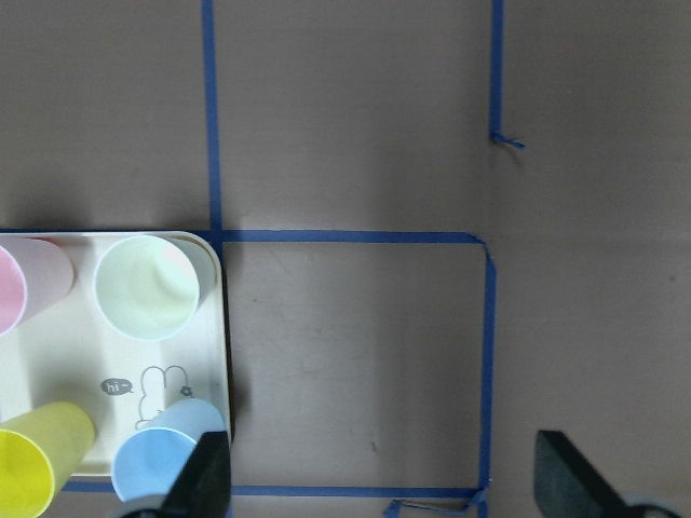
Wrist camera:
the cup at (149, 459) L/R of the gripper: left
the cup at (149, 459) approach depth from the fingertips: 10 inches
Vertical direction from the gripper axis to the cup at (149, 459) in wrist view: down
